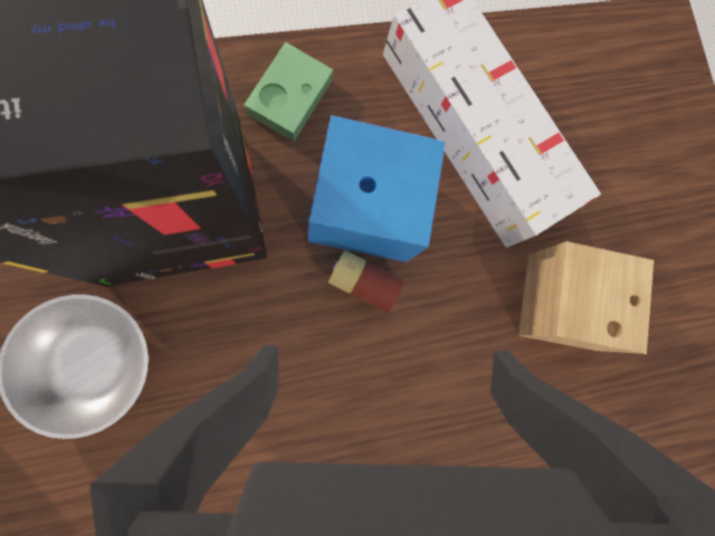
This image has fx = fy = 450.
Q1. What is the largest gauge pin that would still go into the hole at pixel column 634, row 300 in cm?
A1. 1 cm

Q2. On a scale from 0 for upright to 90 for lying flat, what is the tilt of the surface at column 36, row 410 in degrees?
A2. 34°

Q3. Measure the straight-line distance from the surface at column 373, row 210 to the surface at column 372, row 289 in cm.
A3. 7 cm

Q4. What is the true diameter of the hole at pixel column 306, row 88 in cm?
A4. 1 cm

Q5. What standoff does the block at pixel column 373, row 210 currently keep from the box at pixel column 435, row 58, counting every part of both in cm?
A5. 3 cm

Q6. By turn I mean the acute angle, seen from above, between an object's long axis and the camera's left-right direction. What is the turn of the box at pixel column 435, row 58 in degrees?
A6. 58°

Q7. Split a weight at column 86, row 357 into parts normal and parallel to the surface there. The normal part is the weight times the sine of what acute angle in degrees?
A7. 90°

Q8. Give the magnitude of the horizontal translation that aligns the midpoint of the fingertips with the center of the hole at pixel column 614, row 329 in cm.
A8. 23 cm

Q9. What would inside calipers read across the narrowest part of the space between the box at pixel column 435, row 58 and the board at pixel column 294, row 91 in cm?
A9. 6 cm

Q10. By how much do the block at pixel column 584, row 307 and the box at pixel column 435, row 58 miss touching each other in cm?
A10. 2 cm

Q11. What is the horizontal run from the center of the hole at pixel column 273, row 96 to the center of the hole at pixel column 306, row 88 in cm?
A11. 3 cm

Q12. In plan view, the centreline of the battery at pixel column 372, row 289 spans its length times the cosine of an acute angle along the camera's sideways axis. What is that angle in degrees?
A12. 26°

